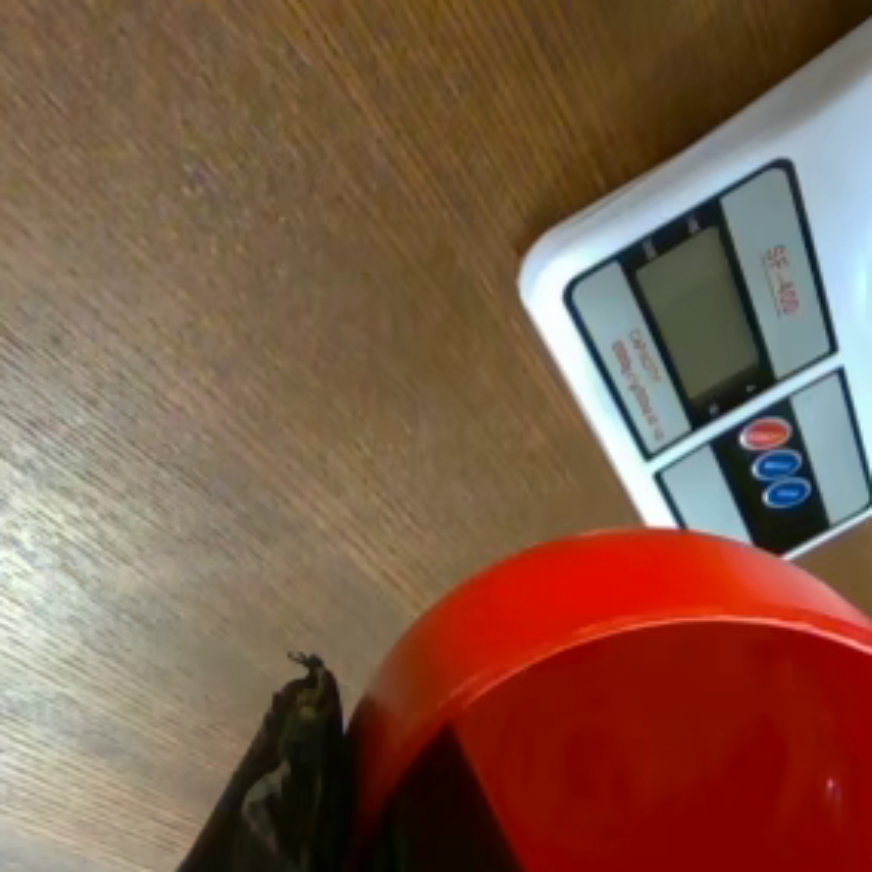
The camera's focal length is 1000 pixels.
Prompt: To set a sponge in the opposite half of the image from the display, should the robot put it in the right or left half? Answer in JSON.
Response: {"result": "left"}

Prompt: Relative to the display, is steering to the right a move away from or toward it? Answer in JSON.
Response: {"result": "toward"}

